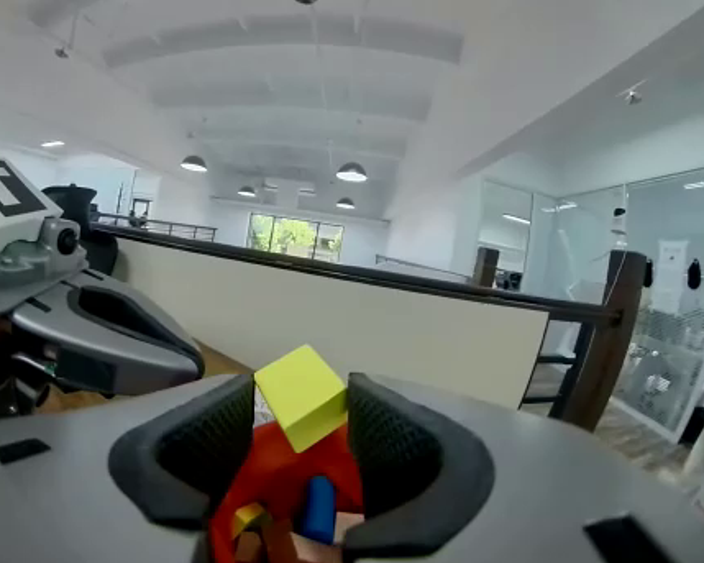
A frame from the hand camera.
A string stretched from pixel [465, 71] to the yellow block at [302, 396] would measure 3.71 m.
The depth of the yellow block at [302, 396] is 0.11 m.
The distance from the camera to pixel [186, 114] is 3.74 m.
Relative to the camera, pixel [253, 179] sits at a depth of 5.35 m.
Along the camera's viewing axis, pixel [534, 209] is 3.31 m out.
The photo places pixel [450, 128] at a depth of 2.95 m.
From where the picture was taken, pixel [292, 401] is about 0.10 m away.
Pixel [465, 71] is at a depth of 2.36 m.
